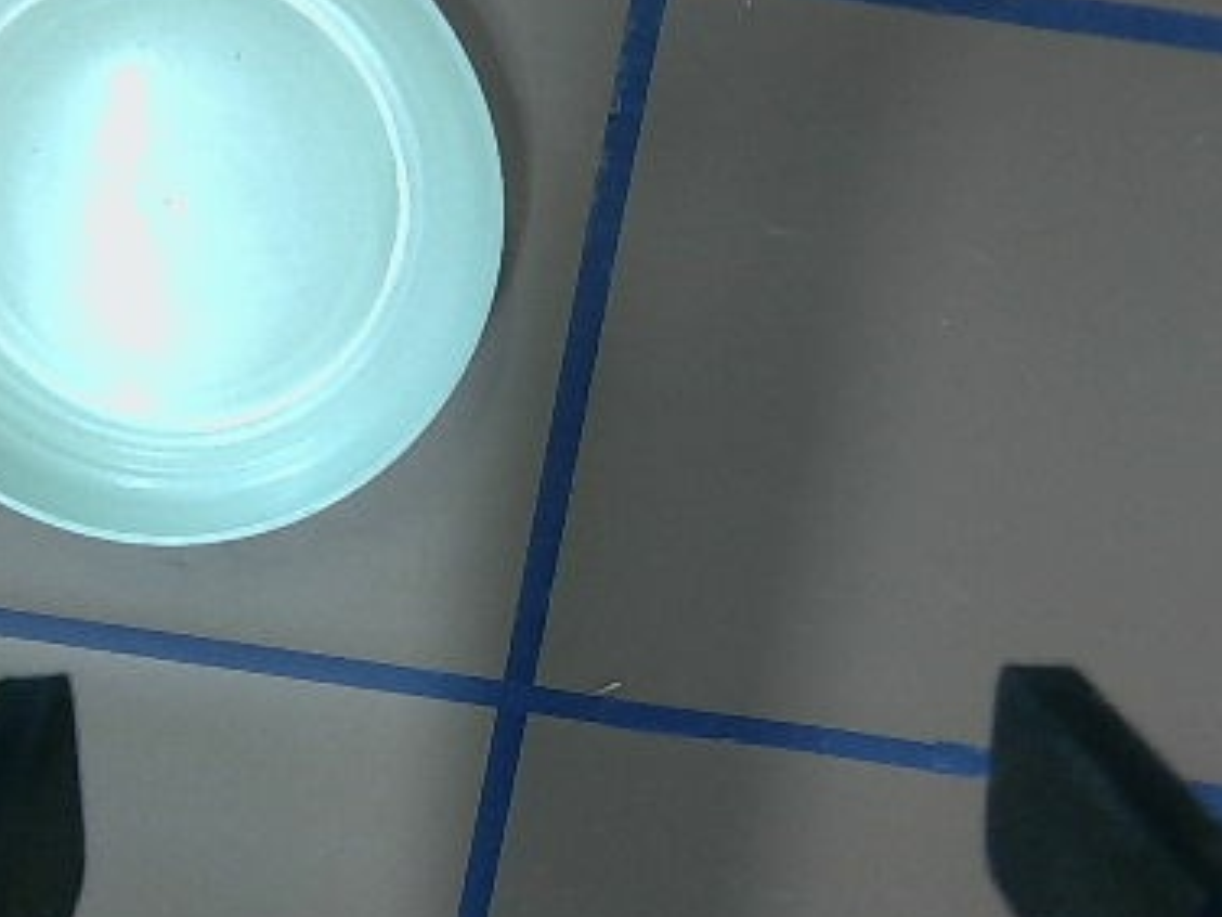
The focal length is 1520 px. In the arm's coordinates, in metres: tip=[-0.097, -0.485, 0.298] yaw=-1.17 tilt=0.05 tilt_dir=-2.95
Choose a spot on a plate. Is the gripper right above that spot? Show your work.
Plate: at (154, 190)
Spot straight below the gripper: (494, 221)
Offset right in the picture ~ -0.099 m
Offset up in the picture ~ 0.008 m
Picture right, in the arm's axes = (cos(yaw), sin(yaw)) = (cos(-1.17), sin(-1.17)) = (0.390, -0.921)
Picture up, in the arm's axes = (-sin(yaw), cos(yaw)) = (0.921, 0.390)
Move = offset right * picture right + offset up * picture up = -0.099 * (0.390, -0.921) + 0.008 * (0.921, 0.390) = (-0.031, 0.094) m
Target = tip + move = (-0.097, -0.485) + (-0.031, 0.094) = (-0.128, -0.391) m
Distance to move = sqrt((-0.031)**2 + 0.094**2) = 0.099 m
Lined up (within 0.02 m)? 0.099 >= 0.02, so no
